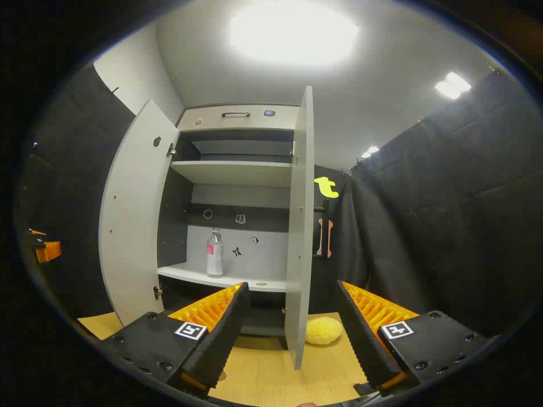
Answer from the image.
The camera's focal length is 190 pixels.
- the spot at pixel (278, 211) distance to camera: 839 millimetres
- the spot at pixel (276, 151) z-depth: 795 millimetres
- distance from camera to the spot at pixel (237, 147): 765 millimetres
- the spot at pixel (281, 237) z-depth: 816 millimetres
